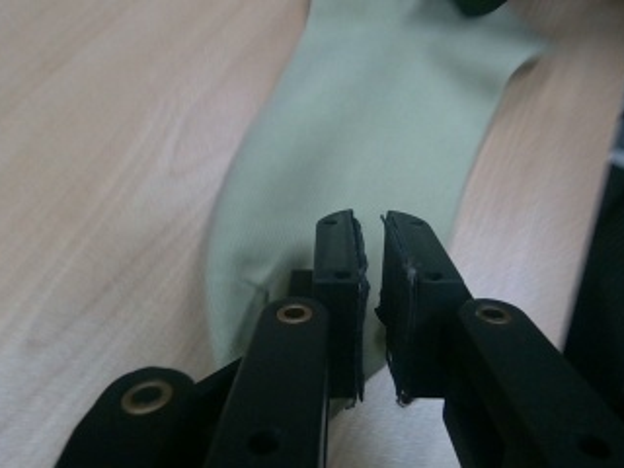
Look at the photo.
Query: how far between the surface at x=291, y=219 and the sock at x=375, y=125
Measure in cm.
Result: 4.9
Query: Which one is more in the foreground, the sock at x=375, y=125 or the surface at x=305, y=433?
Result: surface at x=305, y=433
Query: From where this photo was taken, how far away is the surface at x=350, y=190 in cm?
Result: 12.1
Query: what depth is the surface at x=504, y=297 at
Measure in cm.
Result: 12.6
